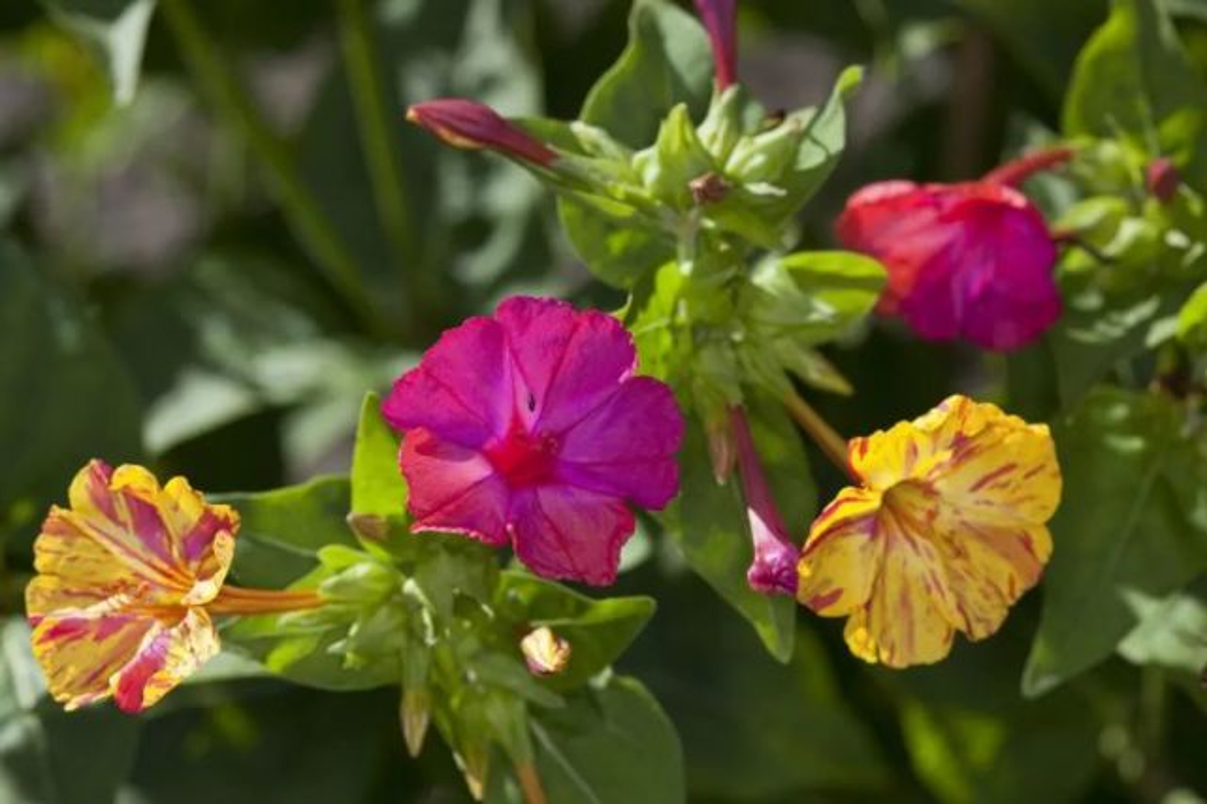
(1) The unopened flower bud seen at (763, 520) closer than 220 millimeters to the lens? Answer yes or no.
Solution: No
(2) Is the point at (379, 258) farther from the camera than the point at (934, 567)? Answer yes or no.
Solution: Yes
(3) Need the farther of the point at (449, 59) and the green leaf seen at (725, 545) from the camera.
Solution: point at (449, 59)
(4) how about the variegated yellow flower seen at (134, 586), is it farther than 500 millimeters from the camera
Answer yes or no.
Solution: No
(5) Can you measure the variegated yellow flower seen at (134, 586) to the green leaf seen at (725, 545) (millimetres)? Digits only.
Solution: 65
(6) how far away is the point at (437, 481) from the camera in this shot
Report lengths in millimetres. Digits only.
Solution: 349
